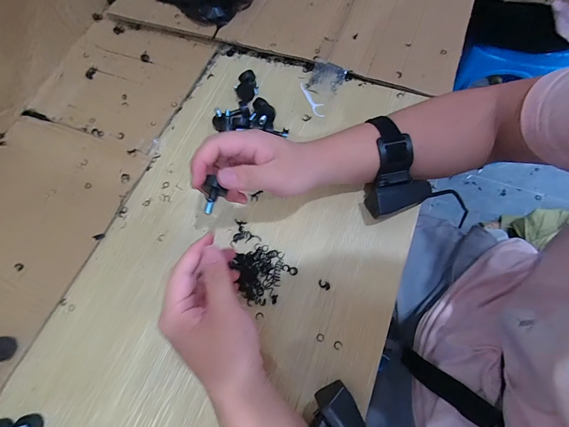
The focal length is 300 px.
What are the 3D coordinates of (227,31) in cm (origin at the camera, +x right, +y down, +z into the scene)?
(-9.2, -29.0, 48.2)

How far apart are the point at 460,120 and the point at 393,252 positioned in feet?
0.524

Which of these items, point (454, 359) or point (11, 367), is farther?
point (454, 359)

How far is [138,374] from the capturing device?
0.320 m

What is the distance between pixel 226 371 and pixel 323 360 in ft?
0.388

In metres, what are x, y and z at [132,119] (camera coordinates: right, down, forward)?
(-0.220, -0.136, 0.437)

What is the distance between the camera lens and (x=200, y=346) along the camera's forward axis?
0.765 feet

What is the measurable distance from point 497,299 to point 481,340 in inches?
2.45

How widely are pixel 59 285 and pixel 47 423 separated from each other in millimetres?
140

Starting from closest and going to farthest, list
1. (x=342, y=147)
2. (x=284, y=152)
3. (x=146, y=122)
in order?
1. (x=284, y=152)
2. (x=342, y=147)
3. (x=146, y=122)

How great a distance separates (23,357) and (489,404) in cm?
51.7

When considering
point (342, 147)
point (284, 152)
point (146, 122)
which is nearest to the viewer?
point (284, 152)

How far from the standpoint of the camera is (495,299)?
0.404 meters

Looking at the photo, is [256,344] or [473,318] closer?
[256,344]

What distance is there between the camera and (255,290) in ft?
1.108

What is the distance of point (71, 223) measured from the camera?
1.247 ft

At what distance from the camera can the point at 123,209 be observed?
0.390 meters

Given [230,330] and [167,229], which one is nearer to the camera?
[230,330]

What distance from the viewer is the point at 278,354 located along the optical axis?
31.3cm

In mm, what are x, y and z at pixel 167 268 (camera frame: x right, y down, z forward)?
(-139, 65, 358)

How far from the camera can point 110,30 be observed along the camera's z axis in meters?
0.507

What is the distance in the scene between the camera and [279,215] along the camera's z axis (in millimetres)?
376

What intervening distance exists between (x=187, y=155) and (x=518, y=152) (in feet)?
1.336
